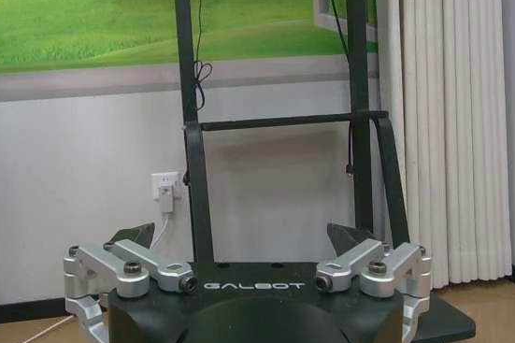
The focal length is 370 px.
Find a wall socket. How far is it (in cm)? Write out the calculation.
Pixel: (168, 178)
Opposite edges: (151, 185), (180, 185)
Apparent size = 180 − 151 = 29 px
Physical size ≈ 9.1 cm
Distance = focal length × physical size ÷ apparent size = 370 × 9.1 ÷ 29 = 116.1 cm
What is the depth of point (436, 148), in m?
1.11
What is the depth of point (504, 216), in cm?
115.7
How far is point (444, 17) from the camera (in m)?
1.09
